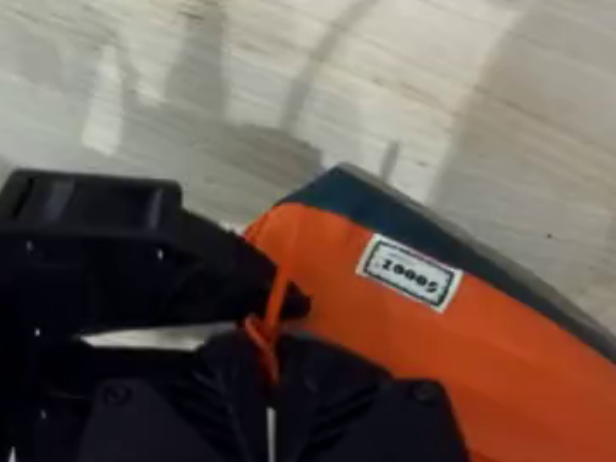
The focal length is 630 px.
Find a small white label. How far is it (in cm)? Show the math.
Pixel: (393, 265)
Edge pixels: (365, 252), (454, 293)
Size in the image = √((454 - 365)² + (293 - 252)²) = 98 px
True size ≈ 3.7 cm
Depth = focal length × true size / size in the image = 630 × 3.7 / 98 = 23.8 cm
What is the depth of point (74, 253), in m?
0.175
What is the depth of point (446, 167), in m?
0.266
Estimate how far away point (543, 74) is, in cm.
24.4
